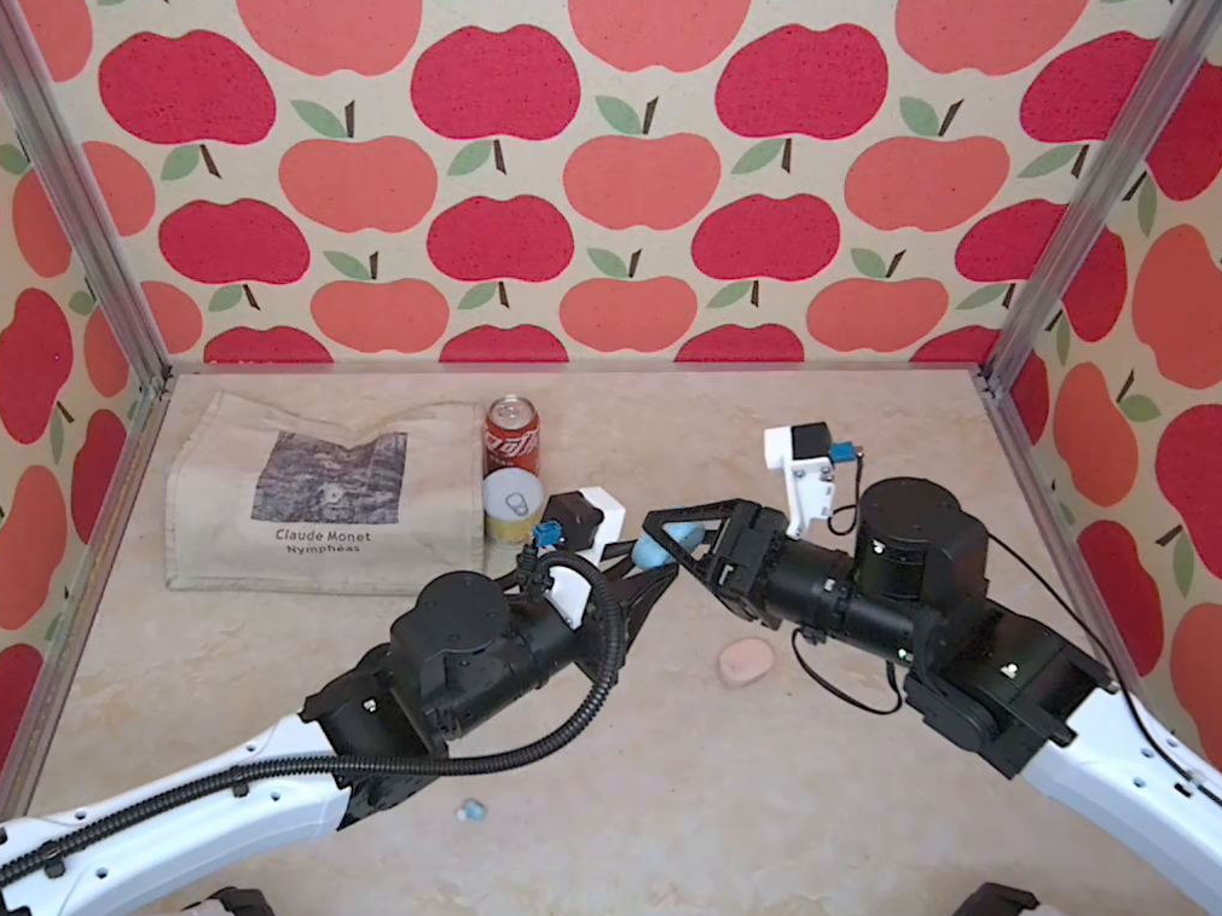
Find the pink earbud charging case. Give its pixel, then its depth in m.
(741, 662), 0.928 m
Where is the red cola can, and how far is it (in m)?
(514, 439), 1.030 m
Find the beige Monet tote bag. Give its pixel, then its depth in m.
(264, 496), 0.993 m
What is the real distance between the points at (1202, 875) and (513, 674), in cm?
38.5
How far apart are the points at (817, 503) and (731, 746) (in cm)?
37.1
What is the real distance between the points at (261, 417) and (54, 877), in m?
0.747
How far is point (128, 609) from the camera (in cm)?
100.9
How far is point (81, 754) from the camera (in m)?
0.904
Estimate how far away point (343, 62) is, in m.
0.959
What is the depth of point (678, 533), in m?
0.655
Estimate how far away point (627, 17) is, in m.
0.930
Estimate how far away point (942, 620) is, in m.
0.518
